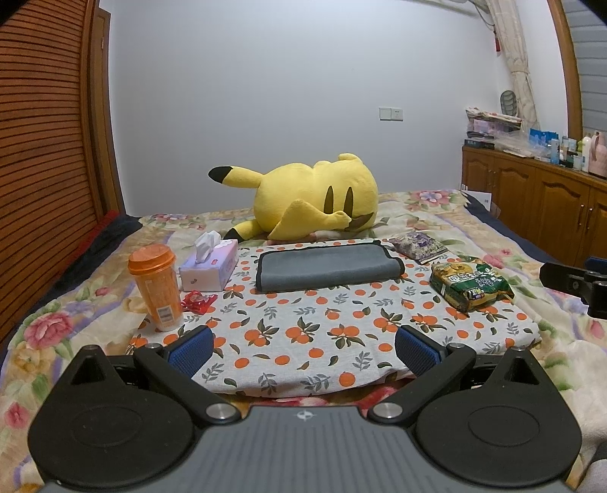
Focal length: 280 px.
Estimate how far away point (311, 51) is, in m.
1.471
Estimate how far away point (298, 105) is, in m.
1.629
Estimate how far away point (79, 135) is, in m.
0.666
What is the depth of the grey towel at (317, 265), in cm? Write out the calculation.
Physical size ≈ 30.6 cm
Edge pixels: (256, 271), (400, 258)
Size in pixels = sqrt((400 - 256)^2 + (271 - 258)^2) = 145 px
Distance from the camera = focal length * physical size / size in pixels = 280 * 30.6 / 145 = 59.1 cm
